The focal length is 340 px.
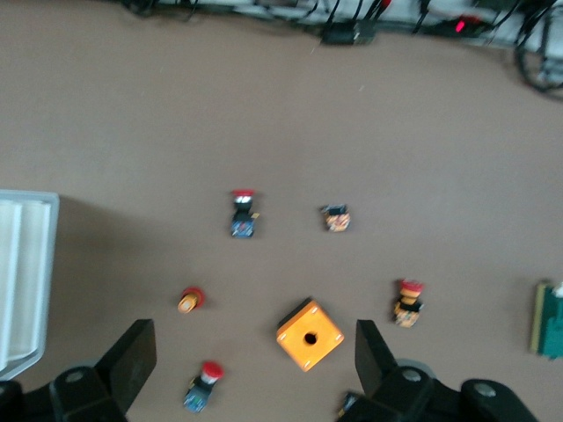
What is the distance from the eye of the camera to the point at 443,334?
598mm

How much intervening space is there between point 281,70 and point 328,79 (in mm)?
82

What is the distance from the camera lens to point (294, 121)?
0.581 metres

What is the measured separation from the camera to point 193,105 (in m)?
0.577

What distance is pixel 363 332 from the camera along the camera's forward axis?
0.136 m

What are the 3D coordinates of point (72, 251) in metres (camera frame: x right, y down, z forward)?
(-0.362, 0.063, 0.579)

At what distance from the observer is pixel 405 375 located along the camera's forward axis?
10.5 cm

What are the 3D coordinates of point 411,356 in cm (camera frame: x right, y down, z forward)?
(22.4, 25.0, 59.7)

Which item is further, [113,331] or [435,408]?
[113,331]

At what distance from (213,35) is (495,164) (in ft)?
1.759

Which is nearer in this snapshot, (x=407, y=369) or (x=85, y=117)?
(x=407, y=369)

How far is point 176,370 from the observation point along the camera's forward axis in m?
0.589

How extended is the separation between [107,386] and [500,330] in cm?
67.5

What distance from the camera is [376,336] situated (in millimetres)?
132

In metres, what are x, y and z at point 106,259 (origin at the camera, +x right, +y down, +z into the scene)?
(-0.303, 0.077, 0.581)

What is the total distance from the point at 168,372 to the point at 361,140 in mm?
522

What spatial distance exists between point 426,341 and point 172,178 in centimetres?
52.5

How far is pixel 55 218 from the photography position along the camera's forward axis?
1.877 feet

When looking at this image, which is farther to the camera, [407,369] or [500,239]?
[500,239]

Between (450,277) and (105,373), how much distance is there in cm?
60.0

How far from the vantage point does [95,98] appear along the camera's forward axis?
1.880 ft
